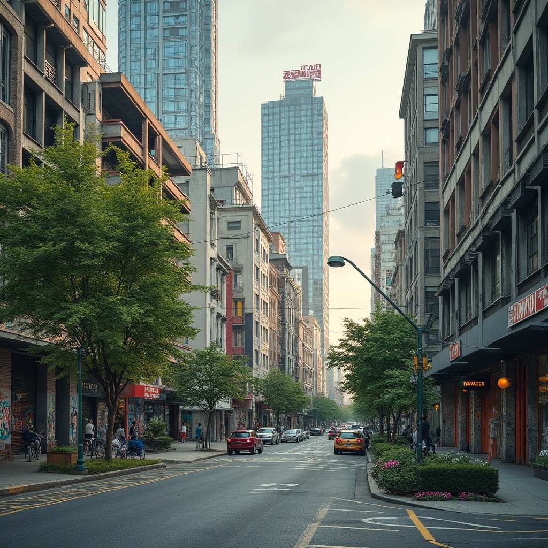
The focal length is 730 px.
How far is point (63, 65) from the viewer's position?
38844 mm

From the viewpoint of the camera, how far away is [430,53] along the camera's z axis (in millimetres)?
70375

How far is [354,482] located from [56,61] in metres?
27.1

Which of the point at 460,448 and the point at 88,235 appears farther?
the point at 460,448

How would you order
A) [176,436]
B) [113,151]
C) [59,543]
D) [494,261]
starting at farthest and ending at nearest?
[176,436] → [113,151] → [494,261] → [59,543]

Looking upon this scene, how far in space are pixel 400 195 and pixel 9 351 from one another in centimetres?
3494

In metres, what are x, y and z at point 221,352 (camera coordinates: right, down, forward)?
(-3.89, 5.78, 53.88)

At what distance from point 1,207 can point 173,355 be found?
882 centimetres

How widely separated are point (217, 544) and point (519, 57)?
70.1 feet

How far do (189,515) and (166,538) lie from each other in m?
3.02

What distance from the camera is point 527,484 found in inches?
843

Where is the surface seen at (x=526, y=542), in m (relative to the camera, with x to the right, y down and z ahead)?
(4.04, 4.29, 11.68)

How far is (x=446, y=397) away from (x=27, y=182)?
33118 millimetres

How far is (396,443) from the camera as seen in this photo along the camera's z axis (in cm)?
3409

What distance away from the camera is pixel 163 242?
27.8m

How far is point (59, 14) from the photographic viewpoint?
1467 inches

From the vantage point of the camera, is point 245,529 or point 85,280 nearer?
point 245,529

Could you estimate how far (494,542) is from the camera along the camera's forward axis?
460 inches

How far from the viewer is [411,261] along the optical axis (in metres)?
76.1

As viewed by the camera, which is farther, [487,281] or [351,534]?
[487,281]

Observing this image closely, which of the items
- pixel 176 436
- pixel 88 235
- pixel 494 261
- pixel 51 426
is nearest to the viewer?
pixel 88 235

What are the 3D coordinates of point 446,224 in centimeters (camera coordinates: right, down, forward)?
(1111, -319, 4703)

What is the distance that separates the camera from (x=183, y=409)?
7062 cm
